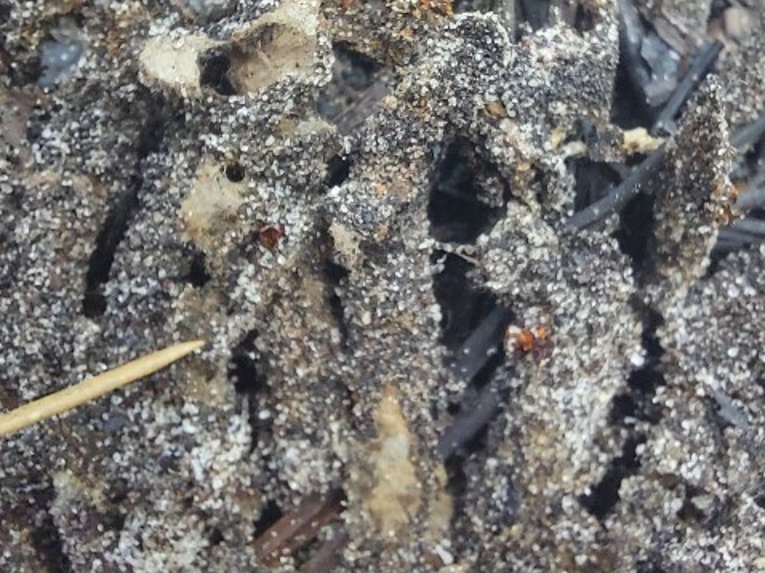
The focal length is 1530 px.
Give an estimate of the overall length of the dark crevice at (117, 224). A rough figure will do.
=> 2 centimeters
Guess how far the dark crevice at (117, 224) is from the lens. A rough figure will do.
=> 13 centimeters
